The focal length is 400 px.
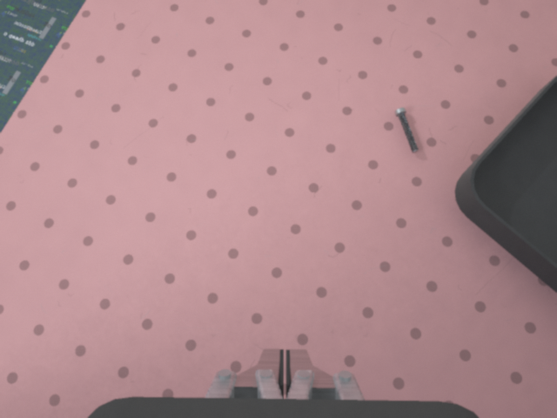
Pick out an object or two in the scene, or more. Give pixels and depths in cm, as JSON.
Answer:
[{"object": "bolt", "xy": [406, 129], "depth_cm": 34.1}]

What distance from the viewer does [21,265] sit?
1.087 feet

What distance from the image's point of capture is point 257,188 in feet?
1.117

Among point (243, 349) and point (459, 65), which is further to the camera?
point (459, 65)

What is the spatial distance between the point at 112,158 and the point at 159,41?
0.123 metres

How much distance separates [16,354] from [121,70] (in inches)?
10.11

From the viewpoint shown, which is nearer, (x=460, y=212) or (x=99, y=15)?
(x=460, y=212)

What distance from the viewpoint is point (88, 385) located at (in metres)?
0.306

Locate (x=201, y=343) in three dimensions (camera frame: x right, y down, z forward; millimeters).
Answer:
(-60, 104, 311)

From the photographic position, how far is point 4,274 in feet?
1.082

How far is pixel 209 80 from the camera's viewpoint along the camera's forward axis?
36.8 centimetres

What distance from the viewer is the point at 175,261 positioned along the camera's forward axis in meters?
0.327

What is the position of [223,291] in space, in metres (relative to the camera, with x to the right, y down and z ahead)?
(-0.044, 0.065, 0.320)

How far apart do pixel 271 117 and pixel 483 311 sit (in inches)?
9.22

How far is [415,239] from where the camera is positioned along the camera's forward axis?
12.79 inches

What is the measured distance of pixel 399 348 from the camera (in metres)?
0.305

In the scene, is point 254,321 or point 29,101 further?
point 29,101

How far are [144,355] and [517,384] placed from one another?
0.280 m
